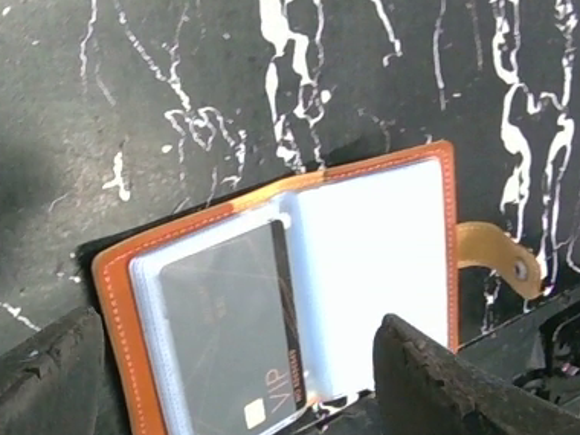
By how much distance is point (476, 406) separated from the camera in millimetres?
90

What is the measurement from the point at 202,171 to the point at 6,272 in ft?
0.246

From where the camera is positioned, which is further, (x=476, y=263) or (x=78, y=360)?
(x=476, y=263)

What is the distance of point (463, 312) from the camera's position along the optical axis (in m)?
0.353

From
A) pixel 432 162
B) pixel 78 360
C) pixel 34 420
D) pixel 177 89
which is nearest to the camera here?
pixel 34 420

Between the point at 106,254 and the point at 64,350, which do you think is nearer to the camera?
the point at 64,350

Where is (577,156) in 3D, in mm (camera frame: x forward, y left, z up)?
(389, -163, 34)

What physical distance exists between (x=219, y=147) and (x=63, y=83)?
0.060m

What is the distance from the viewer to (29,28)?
189 mm

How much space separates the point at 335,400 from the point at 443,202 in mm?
104

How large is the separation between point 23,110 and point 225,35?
0.075 metres

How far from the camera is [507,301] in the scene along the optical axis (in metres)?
0.377

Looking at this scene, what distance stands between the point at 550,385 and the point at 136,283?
1.003ft

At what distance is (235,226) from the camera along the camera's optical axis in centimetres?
23.6

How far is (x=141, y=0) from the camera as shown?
208mm

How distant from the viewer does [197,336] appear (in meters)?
0.232

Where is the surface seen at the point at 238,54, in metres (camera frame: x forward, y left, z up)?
(0.235, 0.019, 0.057)

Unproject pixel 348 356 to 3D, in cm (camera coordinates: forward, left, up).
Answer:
(28.1, -2.4, -5.9)

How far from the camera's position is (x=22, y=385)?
9.4cm

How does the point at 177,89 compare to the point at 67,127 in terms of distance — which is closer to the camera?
the point at 67,127

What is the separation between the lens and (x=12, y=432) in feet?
0.291

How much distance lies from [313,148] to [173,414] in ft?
0.378

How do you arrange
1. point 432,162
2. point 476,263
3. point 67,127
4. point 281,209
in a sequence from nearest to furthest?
1. point 67,127
2. point 281,209
3. point 432,162
4. point 476,263
